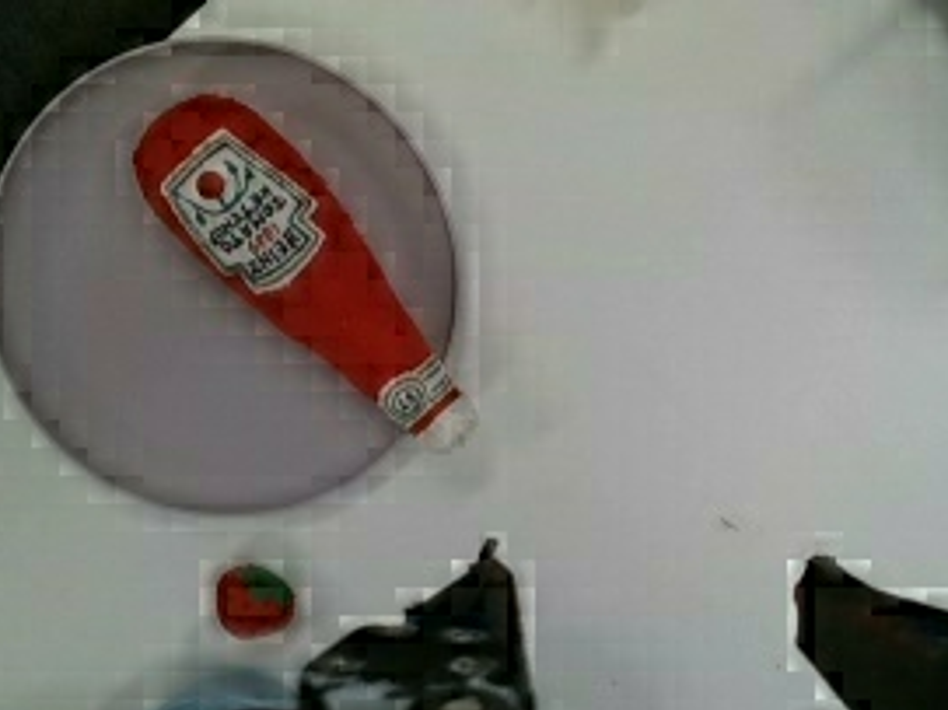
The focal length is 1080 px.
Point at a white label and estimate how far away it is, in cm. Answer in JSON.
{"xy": [292, 253], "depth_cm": 52.8}
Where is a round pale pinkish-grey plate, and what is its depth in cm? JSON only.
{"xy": [96, 382], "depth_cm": 58.4}
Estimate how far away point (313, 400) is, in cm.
58.4
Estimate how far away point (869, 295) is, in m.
0.60
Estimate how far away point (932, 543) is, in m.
0.59
